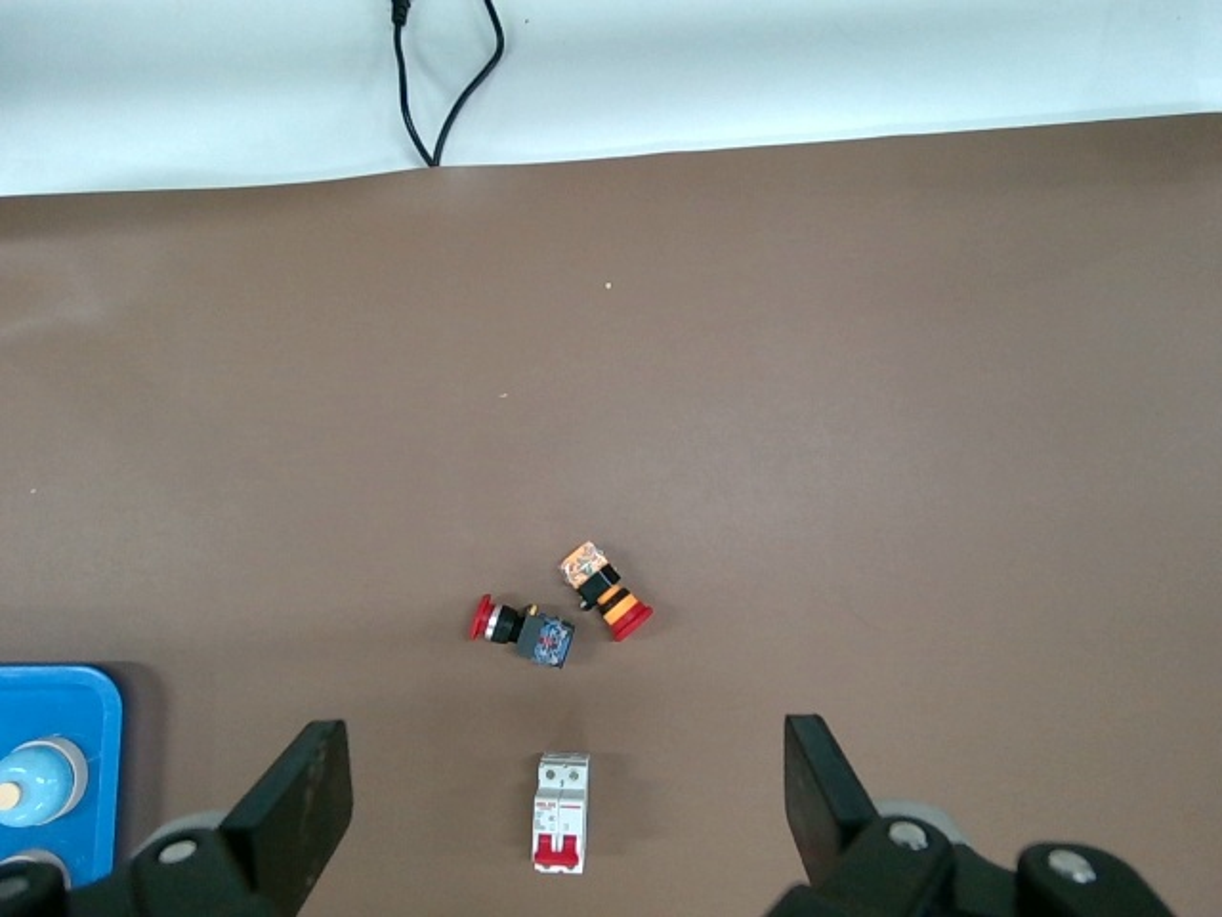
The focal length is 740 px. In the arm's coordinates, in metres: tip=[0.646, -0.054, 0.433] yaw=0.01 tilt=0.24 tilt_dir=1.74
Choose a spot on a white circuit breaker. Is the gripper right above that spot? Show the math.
White circuit breaker: pixel (558, 839)
Where the gripper would land: (619, 602)
Offset right in the image ≈ -0.045 m
Offset up in the image ≈ -0.162 m
Image right, in the arm's axes = (cos(yaw), sin(yaw)) = (cos(0.01), sin(0.01)) = (1.000, 0.010)
Image up, in the arm's axes = (-sin(yaw), cos(yaw)) = (-0.010, 1.000)
Move = offset right × image right + offset up × image up = -0.045 × (1.000, 0.010) + (-0.162) × (-0.010, 1.000) = (-0.043, -0.162) m
New position = tip + move = (0.646, -0.054) + (-0.043, -0.162) = (0.603, -0.216) m
Distance to move = √((-0.043)² + (-0.162)²) = 0.168 m
Lined up (within 0.02 m)? 0.168 ≥ 0.02, so no
